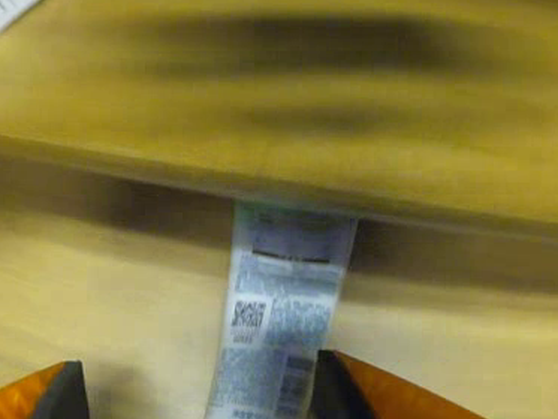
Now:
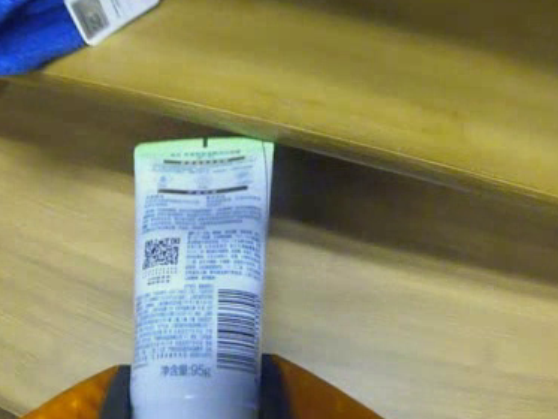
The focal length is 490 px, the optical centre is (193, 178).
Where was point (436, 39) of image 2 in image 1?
[500, 2]
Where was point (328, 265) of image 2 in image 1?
[359, 322]
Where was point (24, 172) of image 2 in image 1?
out of view
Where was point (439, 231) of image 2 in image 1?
[493, 255]
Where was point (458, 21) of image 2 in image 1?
out of view
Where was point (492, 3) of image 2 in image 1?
out of view
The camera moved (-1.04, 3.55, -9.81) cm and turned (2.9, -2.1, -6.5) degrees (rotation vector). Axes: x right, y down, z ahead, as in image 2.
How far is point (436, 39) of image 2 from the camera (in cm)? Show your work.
Match in image 1: (500, 2)
Lens distortion: too large to triangulate
Depth: about 24.1 cm
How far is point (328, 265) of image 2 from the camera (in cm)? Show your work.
Match in image 1: (359, 322)
Lens distortion: too large to triangulate
Depth: about 31.5 cm
